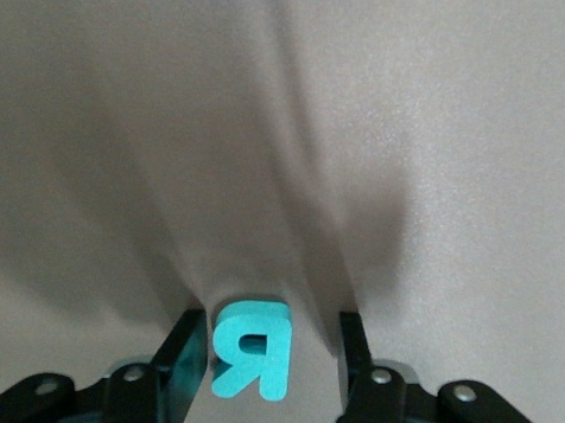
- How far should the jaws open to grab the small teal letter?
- 24 millimeters
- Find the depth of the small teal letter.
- 143 millimeters
